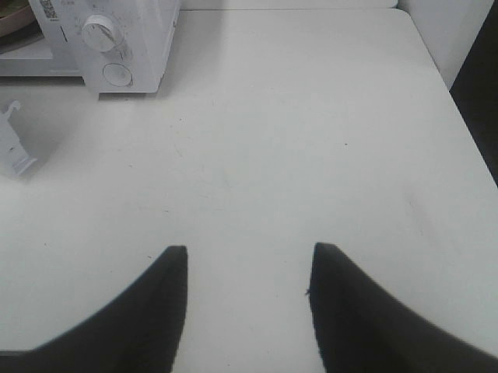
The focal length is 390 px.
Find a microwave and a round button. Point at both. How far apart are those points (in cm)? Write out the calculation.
Microwave: pixel (113, 43), depth ≈ 44.4 cm
Round button: pixel (117, 74), depth ≈ 49.8 cm
Difference across the image ≈ 2.6 cm
Depth difference = 49.8 - 44.4 = 5.4 cm
Total distance = √(difference across the image² + depth difference²) = √(2.6² + 5.4²) = 6.0 cm
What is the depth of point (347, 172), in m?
0.458
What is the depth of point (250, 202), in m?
0.431
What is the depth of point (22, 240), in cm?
40.5
